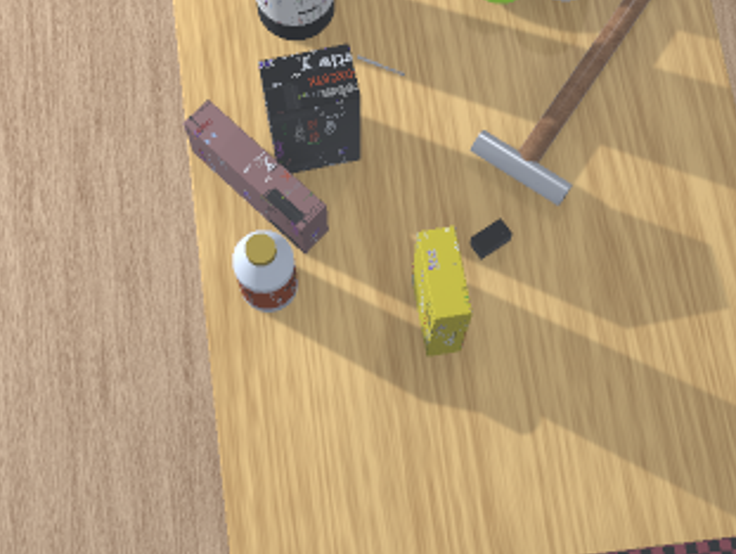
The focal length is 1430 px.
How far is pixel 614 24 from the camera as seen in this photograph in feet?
5.103

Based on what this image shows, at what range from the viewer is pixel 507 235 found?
149.3 cm

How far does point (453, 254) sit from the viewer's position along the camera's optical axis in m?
1.337

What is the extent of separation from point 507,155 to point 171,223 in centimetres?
99.8

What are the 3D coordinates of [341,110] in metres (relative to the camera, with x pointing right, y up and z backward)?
(-0.025, 0.163, -1.387)

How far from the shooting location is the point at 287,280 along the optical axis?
141.7 centimetres

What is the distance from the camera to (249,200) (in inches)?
59.40

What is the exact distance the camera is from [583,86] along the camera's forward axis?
5.048 ft

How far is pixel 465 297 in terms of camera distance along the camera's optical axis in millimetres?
1327

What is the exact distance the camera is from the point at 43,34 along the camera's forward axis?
8.131 ft

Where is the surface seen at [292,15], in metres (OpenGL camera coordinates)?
(-0.081, 0.280, -1.513)

